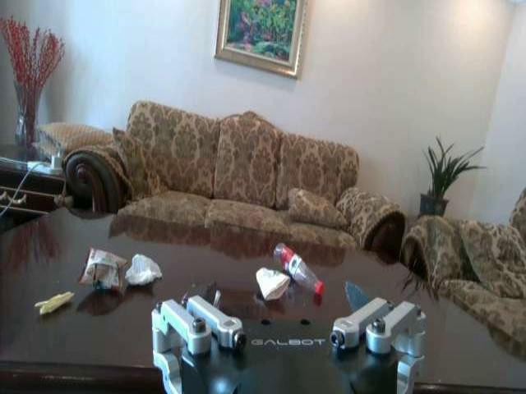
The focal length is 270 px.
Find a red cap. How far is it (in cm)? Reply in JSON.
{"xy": [318, 287], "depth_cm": 95.2}
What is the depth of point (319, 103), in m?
2.668
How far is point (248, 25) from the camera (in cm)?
246.6
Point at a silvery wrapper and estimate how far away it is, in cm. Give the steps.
Pixel: (103, 270)
Opposite edges: (85, 265), (123, 277)
Apparent span = √((123 - 85)² + (277 - 265)²) = 40 px
Real span ≈ 10.1 cm
Depth = focal length × real span / apparent span = 270 × 10.1 / 40 = 68.2 cm
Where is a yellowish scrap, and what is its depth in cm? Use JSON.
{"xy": [48, 305], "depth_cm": 62.9}
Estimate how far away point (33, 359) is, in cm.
51.7
